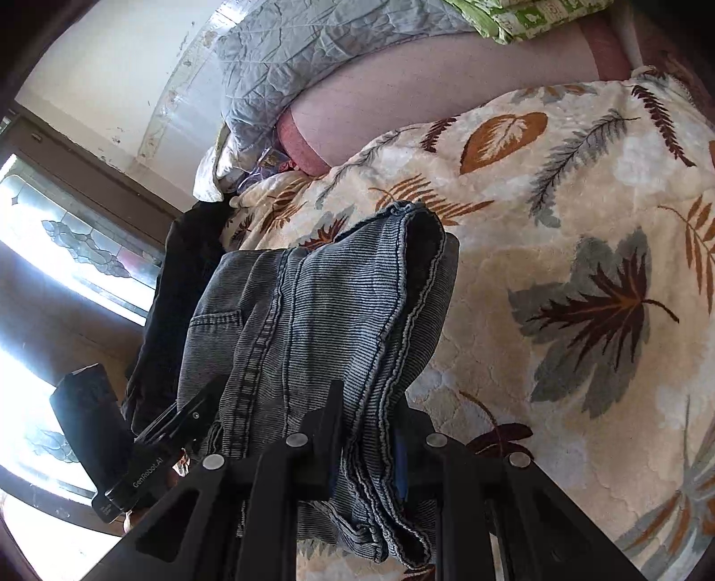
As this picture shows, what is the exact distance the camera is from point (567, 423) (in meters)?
0.14

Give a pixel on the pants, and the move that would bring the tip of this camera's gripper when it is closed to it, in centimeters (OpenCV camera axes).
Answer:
[321, 313], offset (-2.1, -3.7, 0.6)

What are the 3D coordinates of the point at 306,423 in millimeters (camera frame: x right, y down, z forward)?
(-20, 38, 92)

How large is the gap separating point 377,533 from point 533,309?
0.19 metres

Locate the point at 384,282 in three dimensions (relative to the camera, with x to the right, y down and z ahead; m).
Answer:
(0.009, -0.014, 0.115)

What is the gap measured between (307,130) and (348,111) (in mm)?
108

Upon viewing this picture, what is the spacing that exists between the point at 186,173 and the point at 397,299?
138.5 cm

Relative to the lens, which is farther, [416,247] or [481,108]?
[481,108]

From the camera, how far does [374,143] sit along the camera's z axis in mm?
464

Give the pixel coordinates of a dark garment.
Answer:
(187, 277)

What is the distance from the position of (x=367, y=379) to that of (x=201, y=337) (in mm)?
158

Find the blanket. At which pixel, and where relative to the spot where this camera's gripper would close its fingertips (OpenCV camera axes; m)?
(580, 224), offset (0.193, -0.118, 0.047)

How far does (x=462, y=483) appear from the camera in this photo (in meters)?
0.06

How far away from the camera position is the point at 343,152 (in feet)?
1.69

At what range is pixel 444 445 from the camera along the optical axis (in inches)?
2.95

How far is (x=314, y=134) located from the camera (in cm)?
49.6

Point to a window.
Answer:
(67, 250)

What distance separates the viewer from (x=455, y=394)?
202 mm

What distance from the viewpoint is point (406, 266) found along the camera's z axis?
111 mm

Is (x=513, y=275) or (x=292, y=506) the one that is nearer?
(x=292, y=506)

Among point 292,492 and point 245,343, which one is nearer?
point 292,492
